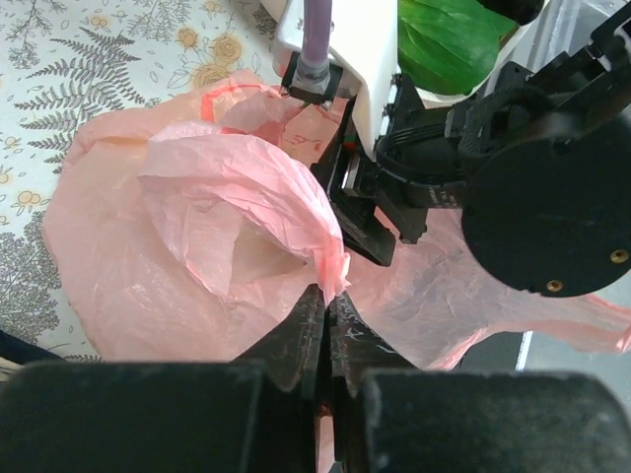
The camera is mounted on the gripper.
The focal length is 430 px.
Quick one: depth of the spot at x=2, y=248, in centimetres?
That's 35.2 cm.
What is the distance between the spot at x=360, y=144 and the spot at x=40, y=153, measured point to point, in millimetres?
The distance is about 310 mm.
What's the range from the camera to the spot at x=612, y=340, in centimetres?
About 20.0 cm.
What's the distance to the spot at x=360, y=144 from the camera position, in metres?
The camera is 0.207 m from the spot at x=360, y=144.
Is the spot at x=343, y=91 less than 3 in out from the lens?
No
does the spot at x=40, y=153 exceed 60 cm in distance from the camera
No
